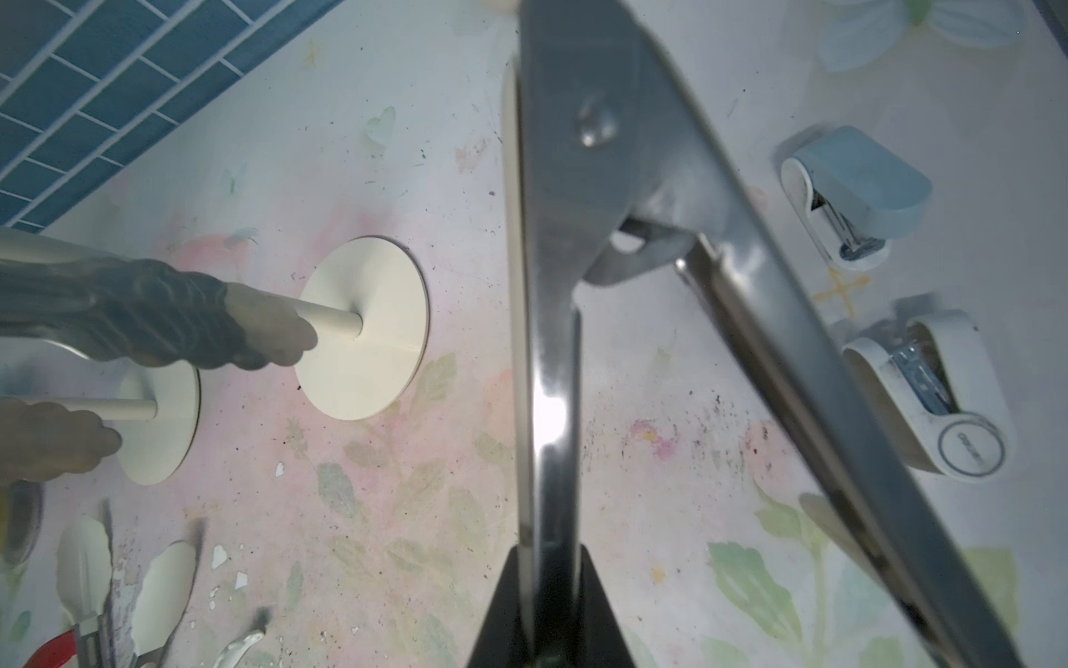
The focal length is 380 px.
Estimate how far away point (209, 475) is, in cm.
35.5
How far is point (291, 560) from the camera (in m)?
0.31
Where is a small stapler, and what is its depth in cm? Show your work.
Position in the image: (858, 196)
Endpoints: (803, 146), (895, 238)
Size in the image = √((895 − 803)² + (238 − 146)²) = 130 px
True size ≈ 6.0 cm
Depth = focal length × true size ÷ size in the image = 380 × 6.0 ÷ 130 = 17.5 cm
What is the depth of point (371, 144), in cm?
33.5
